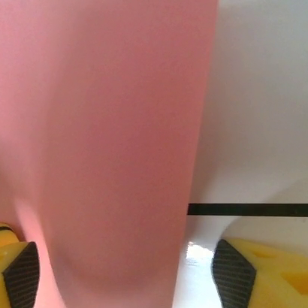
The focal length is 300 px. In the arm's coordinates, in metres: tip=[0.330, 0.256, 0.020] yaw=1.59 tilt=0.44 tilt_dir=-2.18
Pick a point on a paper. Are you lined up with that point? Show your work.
Paper: at (100, 135)
Spot straight below the gripper: (135, 244)
Error right in the image ≈ -0.011 m
Error up in the image ≈ 0.036 m
Image right, in the arm's axes = (cos(yaw), sin(yaw)) = (cos(1.59), sin(1.59)) = (-0.019, 1.000)
Image up, in the arm's axes = (-sin(yaw), cos(yaw)) = (-1.000, -0.019)
Move = error right × image right + error up × image up = -0.011 × (-0.019, 1.000) + 0.036 × (-1.000, -0.019) = (-0.036, -0.012) m
Target = tip + move = (0.330, 0.256) + (-0.036, -0.012) = (0.294, 0.244) m
Distance to move = √((-0.036)² + (-0.012)²) = 0.038 m
Lined up (within 0.02 m)? 0.038 ≥ 0.02, so no
